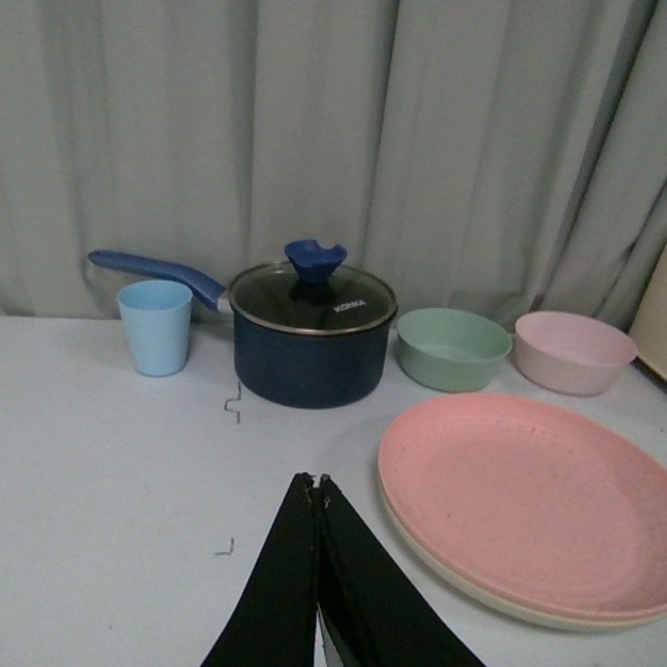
Question: Length of the light blue cup (longest side)? Round it. Reply in plain English.
Answer: Based on the photo, the length of the light blue cup is estimated at 0.11 m.

Question: Which lies at the greater depth: the pink plate or the light blue cup? Reply in plain English.
Answer: Out of the pink plate and the light blue cup, the one further from the camera is the light blue cup.

Question: Depth to the pot, please. Round it. Reply in plain English.
Answer: The distance between the camera and the pot comes out to 0.54 m.

Question: Distance between the light blue cup at pixel (156, 323) and the pot at pixel (301, 366) please
Round it. Reply in plain English.
Answer: In the real scene, the light blue cup at pixel (156, 323) and the pot at pixel (301, 366) are separated by 0.15 m, point to point.

Question: Check whether the light blue cup measures more than 0.033 m from side to side. Answer yes or no.
Answer: Yes

